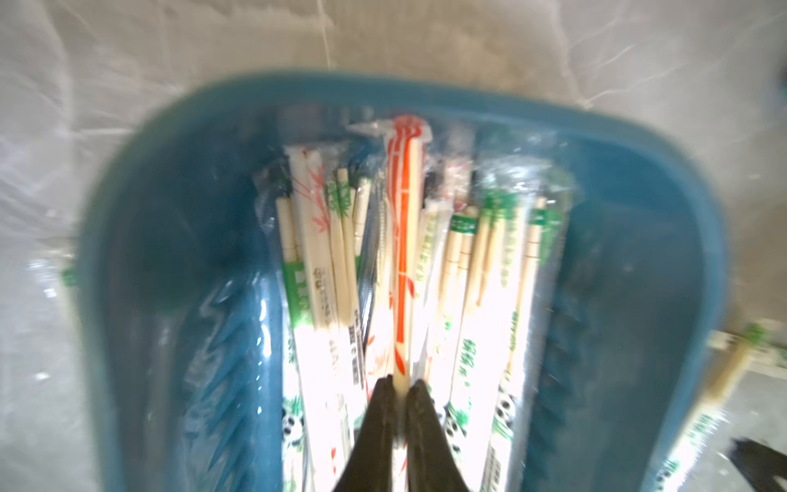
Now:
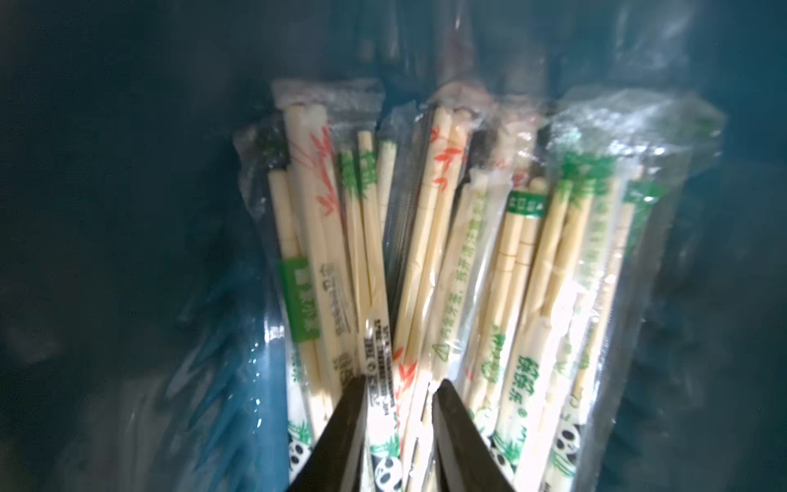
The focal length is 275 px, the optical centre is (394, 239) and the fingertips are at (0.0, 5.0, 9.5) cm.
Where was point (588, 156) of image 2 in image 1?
[501, 193]
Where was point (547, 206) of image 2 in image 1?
[476, 226]
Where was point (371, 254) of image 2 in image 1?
[349, 260]
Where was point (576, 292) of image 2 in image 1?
[498, 288]
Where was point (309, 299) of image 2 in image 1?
[305, 294]
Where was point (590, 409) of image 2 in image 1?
[521, 384]
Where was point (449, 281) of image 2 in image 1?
[411, 281]
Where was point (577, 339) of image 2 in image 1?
[505, 325]
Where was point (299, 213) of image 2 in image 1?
[298, 229]
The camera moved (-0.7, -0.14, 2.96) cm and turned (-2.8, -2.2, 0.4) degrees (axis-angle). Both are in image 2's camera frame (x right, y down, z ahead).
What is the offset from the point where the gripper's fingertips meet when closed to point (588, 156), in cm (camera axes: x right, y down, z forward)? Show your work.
In image 1: (501, 193)
Lens distortion: small
Without the rotation = (501, 193) rotated by (2.8, 2.2, -0.4) degrees = (514, 177)
Disparity in x = 514 - 588 = -74 px
Pixels from centre = 514 - 394 = 120 px
Depth = (focal length * move right - pixels from centre * move ahead) / disparity = (275 * (-0.7) - 120 * 2.96) / (-74) = (-192.5 - 355.2) / (-74) = -547.7 / (-74) = 7.4 cm
Right of the camera = (x - centre x) * depth / focal length = (588 - 394) * 7.4 / 275 = 5.2 cm
Down from the camera = (y - centre y) * depth / focal length = (156 - 239) * 7.4 / 275 = -2.2 cm
From the fingertips = (right, down, depth) - fingertips = (5.2, -2.2, 7.4) - (0.0, 5.0, 9.5) = (5.2, -7.2, -2.1) cm
Between the fingers? no
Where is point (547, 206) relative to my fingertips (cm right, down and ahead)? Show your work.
In image 1: (476, 226)
Lens distortion: small
Without the rotation = (476, 226) rotated by (2.8, 2.2, -0.4) degrees = (488, 212)
Disparity in x = 488 - 547 = -59 px
Pixels from centre = 488 - 394 = 94 px
Depth = (focal length * move right - pixels from centre * move ahead) / disparity = (275 * (-0.7) - 94 * 2.96) / (-59) = (-192.5 - 278.24) / (-59) = -470.74 / (-59) = 8.0 cm
Right of the camera = (x - centre x) * depth / focal length = (547 - 394) * 8.0 / 275 = 4.5 cm
Down from the camera = (y - centre y) * depth / focal length = (206 - 239) * 8.0 / 275 = -1.0 cm
From the fingertips = (right, down, depth) - fingertips = (4.5, -1.0, 8.0) - (0.0, 5.0, 9.5) = (4.5, -6.0, -1.5) cm
Between the fingers? no
